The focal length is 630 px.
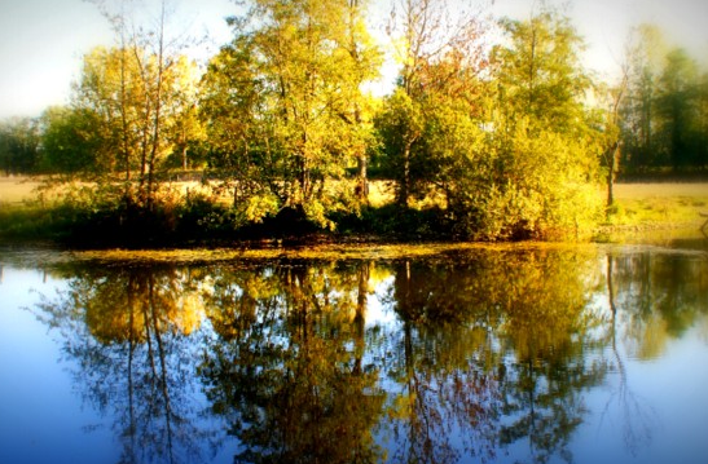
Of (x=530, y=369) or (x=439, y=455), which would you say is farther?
(x=530, y=369)

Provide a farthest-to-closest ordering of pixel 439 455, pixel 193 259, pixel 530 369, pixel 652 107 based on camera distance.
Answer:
pixel 652 107 → pixel 193 259 → pixel 530 369 → pixel 439 455

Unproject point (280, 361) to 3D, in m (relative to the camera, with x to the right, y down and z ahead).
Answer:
(-1.24, 2.16, 10.54)

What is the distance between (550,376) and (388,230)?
19.0 m

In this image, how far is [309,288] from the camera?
1693 cm

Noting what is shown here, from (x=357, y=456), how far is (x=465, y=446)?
1.29m

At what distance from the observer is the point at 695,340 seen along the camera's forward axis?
1155 centimetres

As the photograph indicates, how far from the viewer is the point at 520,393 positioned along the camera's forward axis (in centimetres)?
876

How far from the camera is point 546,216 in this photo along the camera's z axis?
1036 inches

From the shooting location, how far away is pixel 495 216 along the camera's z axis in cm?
2572

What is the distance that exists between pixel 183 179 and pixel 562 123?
63.7 ft

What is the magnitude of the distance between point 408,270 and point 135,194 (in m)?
13.9

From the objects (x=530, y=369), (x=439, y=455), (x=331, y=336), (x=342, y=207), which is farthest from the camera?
(x=342, y=207)

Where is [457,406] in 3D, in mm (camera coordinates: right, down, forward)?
(1372, 2320, 8446)

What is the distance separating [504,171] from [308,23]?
32.7 feet

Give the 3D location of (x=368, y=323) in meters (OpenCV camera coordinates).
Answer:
(0.29, 1.88, 12.97)

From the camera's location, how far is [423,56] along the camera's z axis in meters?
31.0

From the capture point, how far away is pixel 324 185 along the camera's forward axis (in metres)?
26.2

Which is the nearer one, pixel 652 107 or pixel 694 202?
pixel 694 202

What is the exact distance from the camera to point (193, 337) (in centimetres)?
1210

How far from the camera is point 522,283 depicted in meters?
16.9

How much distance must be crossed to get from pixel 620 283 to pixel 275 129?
1404 centimetres

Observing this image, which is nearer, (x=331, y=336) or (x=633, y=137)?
(x=331, y=336)
